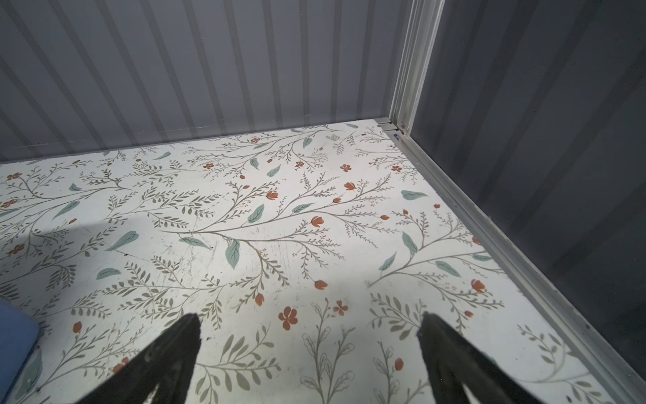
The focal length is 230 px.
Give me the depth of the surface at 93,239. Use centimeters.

25.9cm

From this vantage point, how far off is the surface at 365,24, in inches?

15.2in

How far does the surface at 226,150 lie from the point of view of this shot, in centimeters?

38.2cm

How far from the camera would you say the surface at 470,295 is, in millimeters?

203mm

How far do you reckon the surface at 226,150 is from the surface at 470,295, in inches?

14.6in

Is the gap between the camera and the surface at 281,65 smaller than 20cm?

Nope

